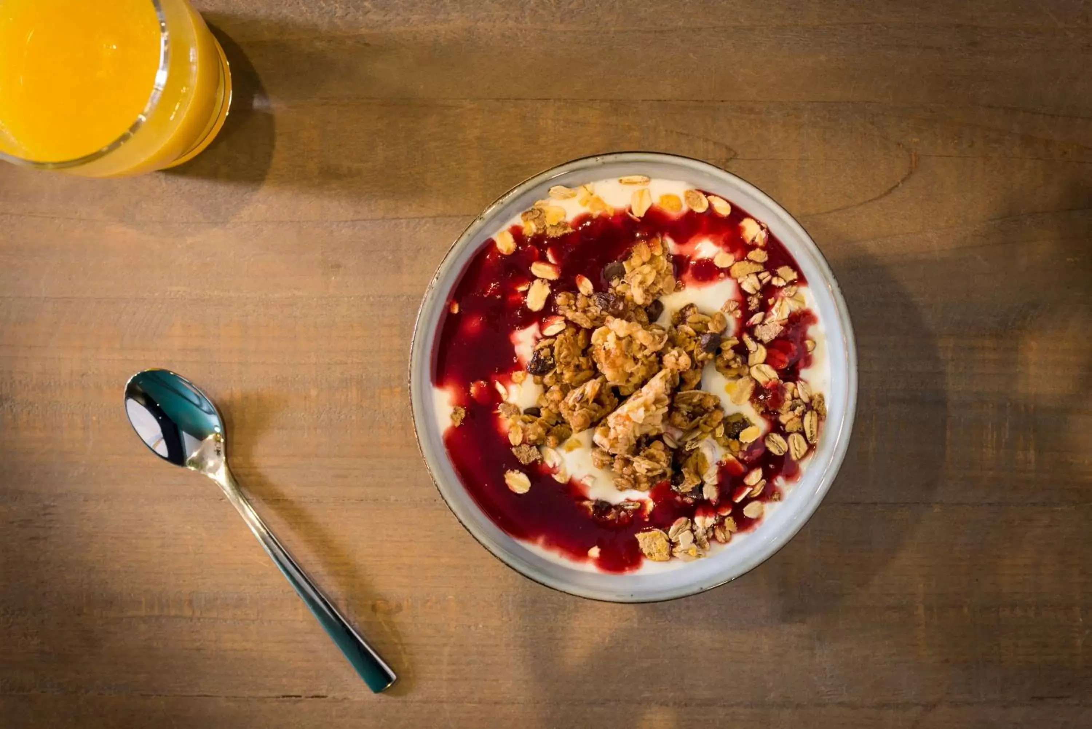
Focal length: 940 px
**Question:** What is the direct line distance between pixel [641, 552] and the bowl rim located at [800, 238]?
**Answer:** I'd say 11.8 cm.

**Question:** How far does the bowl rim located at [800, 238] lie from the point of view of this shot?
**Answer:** Roughly 30.4 cm.

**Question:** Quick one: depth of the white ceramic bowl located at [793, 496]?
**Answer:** 31.8 cm from the camera.

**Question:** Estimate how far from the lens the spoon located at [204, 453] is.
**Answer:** It's 34.6 cm away.

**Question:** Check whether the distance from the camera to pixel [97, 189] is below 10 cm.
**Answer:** No.

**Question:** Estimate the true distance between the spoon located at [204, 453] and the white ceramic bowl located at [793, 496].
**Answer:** Around 21.2 cm.

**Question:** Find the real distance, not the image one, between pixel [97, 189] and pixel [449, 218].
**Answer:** Estimated: 13.4 cm.

